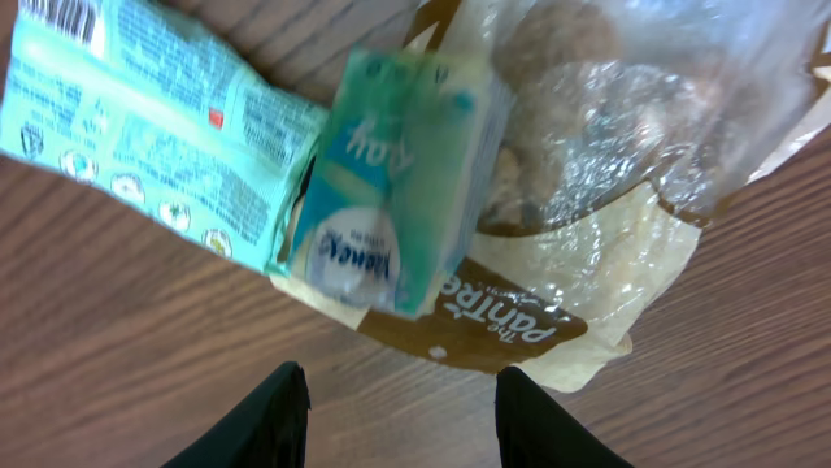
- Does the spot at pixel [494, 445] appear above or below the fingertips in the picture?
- Below.
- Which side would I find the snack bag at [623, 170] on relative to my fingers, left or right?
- Right.
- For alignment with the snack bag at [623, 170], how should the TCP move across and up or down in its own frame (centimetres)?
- Right 6.8 cm; up 3.3 cm.
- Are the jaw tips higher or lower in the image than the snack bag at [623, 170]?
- Lower.
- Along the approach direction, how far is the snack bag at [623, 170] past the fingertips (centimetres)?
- ~5.9 cm.
